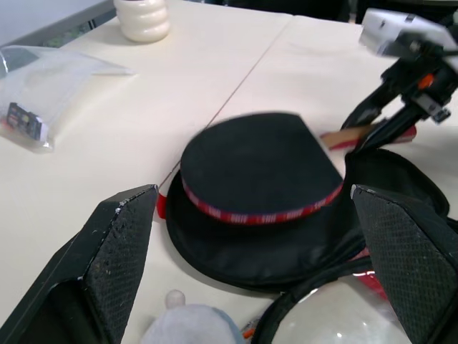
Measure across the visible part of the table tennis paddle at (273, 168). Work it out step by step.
Real size ≈ 14.7 cm
Endpoints: (181, 168), (335, 168)
Apparent size = 335 − 181 = 154 px
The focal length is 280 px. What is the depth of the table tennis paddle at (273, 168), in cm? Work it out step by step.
Depth = focal length × real size ÷ apparent size = 280 × 14.7 ÷ 154 = 26.7 cm
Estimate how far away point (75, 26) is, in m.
0.722
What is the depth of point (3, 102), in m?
0.368
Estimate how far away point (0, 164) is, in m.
0.335
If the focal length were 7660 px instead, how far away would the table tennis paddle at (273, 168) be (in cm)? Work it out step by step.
Depth = focal length × real size ÷ apparent size = 7660 × 14.7 ÷ 154 = 731.2 cm
